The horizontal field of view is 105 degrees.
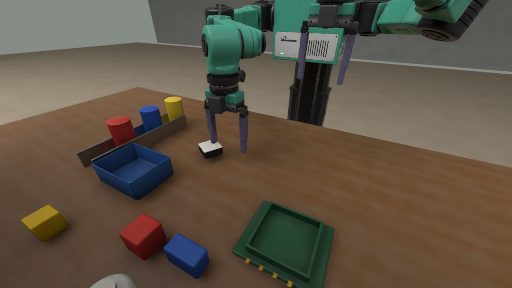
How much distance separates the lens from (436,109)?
10.189ft

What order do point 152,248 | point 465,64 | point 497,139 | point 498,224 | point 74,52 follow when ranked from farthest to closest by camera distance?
1. point 74,52
2. point 465,64
3. point 497,139
4. point 498,224
5. point 152,248

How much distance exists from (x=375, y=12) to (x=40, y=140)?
107.7cm

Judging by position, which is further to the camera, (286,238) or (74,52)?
(74,52)

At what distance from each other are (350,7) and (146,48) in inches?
420.07

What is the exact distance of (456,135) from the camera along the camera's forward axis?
7.882 ft

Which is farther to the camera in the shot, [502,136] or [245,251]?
[502,136]

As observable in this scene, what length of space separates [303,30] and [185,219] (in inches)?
17.76

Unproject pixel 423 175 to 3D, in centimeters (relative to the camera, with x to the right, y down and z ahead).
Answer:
(40.7, 7.6, 48.1)

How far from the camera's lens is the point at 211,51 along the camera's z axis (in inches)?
14.16

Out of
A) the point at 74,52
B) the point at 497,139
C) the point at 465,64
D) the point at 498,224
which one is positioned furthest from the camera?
the point at 74,52

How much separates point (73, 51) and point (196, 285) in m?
11.090

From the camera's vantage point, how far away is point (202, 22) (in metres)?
9.157

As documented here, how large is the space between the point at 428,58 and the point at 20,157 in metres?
8.718

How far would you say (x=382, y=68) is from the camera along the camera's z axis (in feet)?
18.799

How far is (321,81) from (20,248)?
1.025m

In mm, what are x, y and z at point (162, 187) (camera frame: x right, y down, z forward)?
(-206, 96, 437)

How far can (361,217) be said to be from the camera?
0.376 m

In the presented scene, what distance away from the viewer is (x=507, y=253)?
321 millimetres

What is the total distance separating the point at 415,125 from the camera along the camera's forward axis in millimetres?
2620

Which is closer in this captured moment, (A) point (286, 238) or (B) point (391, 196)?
(A) point (286, 238)

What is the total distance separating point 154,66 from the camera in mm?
5601

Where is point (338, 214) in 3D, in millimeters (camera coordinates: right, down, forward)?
(159, 136, 381)
